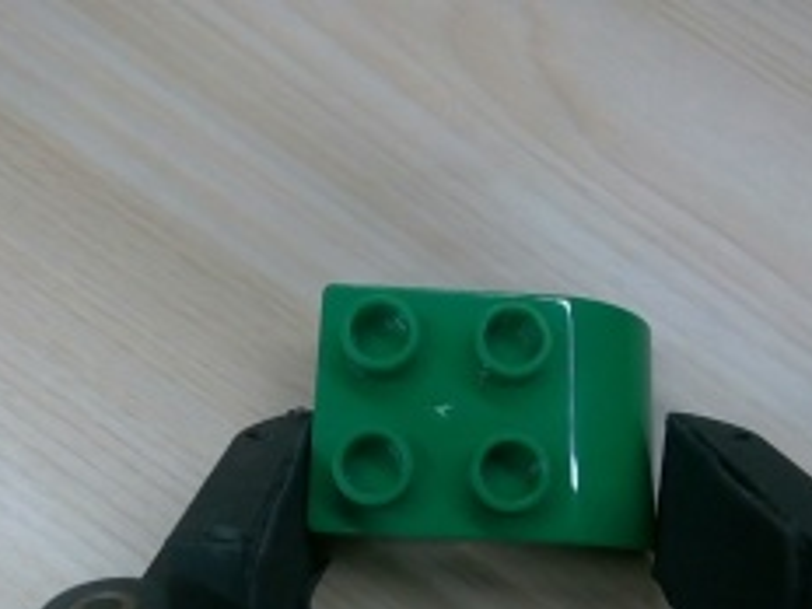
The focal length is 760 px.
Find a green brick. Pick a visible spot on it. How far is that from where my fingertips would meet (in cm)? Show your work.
Where the fingertips would meet: pixel (482, 463), depth ~ 11.2 cm
Green brick: pixel (481, 386), depth ~ 8.6 cm
Forward = object depth - fingertip depth = 8.6 - 11.2 = -2.6 cm
Right of the fingertips ~ -0.2 cm
Down from the fingertips ~ -1.0 cm
Distance = sqrt(forward**2 + right**2 + down**2) = sqrt((-2.6)**2 + (-0.2)**2 + (-1.0)**2) = 2.8 cm
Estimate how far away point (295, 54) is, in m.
0.127
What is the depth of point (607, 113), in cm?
12.7
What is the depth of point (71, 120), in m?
0.123
